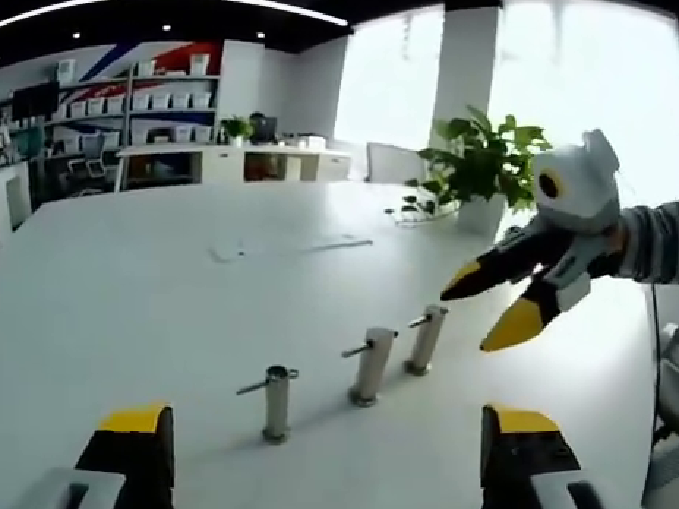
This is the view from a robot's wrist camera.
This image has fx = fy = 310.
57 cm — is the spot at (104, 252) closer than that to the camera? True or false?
true
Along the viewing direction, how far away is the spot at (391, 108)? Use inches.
137.3 in
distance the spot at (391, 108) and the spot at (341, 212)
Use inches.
127.8 in
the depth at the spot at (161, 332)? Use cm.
26.2 cm
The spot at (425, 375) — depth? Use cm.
27.0 cm
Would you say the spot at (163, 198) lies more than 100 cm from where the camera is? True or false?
false
